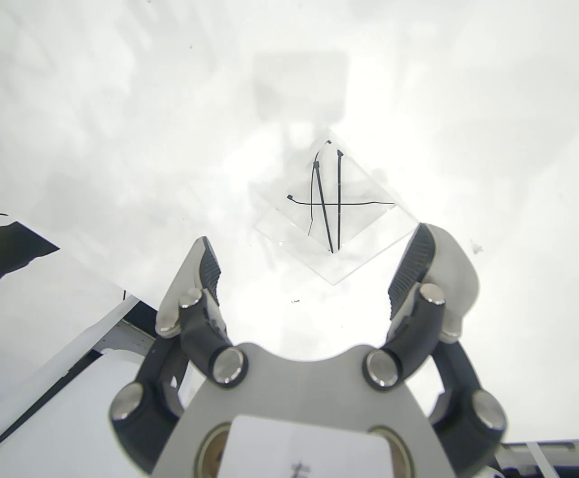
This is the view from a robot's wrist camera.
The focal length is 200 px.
Input: Camera-wise, point 186,104 or point 519,72, which is closer?
[A] point 519,72
[B] point 186,104
Output: [A]
Input: In this image, which is closer: point 235,196 or point 368,124?
[A] point 235,196
[B] point 368,124
Output: [B]
Input: Say the depth of point 398,188.
[A] 17.3 cm
[B] 34.8 cm
[C] 70.1 cm
[D] 8.6 cm
Output: [A]
Input: Estimate depth: point 511,25.
[A] 45.6 cm
[B] 11.7 cm
[C] 5.9 cm
[D] 23.1 cm
Output: [B]
Input: How far back from the lens is point 353,106?
[A] 5.0 cm
[B] 14.8 cm
[C] 8.6 cm
Output: [B]
Input: If you measured straight from point 519,72 to point 235,196 with a ruler, what would you get?
[A] 22.7 cm
[B] 49.4 cm
Output: [A]
